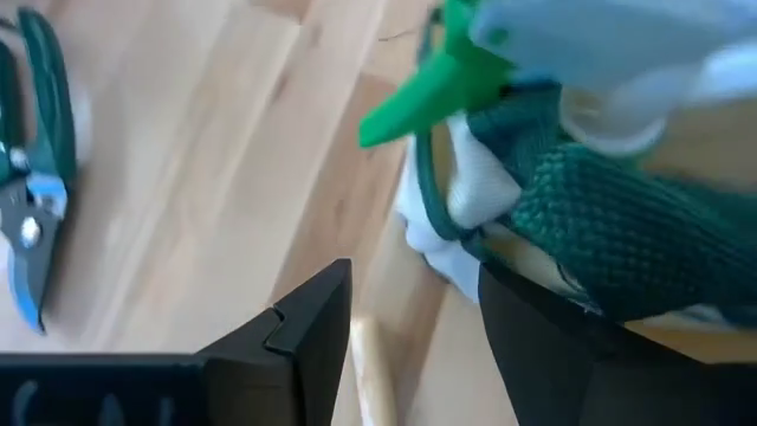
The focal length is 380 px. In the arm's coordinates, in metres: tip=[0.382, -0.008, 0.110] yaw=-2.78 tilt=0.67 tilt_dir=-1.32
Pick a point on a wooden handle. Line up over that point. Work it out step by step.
Wooden handle: at (369, 360)
Where the gripper would land: (384, 310)
Offset right in the picture: about -0.007 m
Offset up in the picture: about -0.025 m
Picture right, in the arm's axes = (cos(yaw), sin(yaw)) = (cos(-2.78), sin(-2.78)) = (-0.935, -0.354)
Picture up, in the arm's axes = (-sin(yaw), cos(yaw)) = (0.354, -0.935)
Move = offset right * picture right + offset up * picture up = -0.007 * (-0.935, -0.354) + (-0.025) * (0.354, -0.935) = (-0.002, 0.026) m
New position = tip + move = (0.382, -0.008) + (-0.002, 0.026) = (0.380, 0.018) m
Length of the move = sqrt((-0.002)^2 + 0.026^2) = 0.026 m
Lined up to begin with (within 0.02 m)? 0.026 >= 0.02, so no
